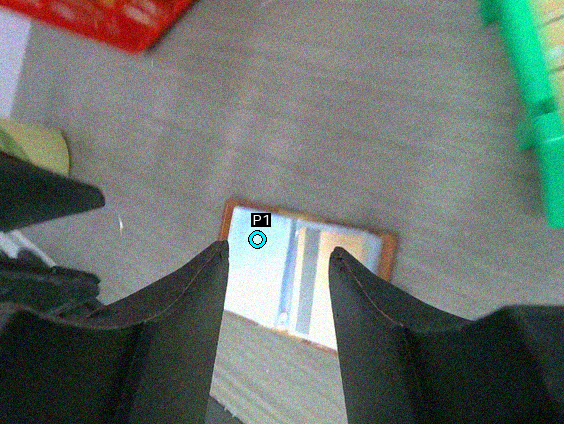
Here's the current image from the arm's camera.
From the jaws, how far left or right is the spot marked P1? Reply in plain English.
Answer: For the fingers to line up with the spot marked P1, the hand should shift 2.1 centimeters to the left.
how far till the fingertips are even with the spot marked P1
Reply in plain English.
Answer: Projected onto the approach axis, the distance from the fingertips to the spot marked P1 comes to 9.4 centimeters.
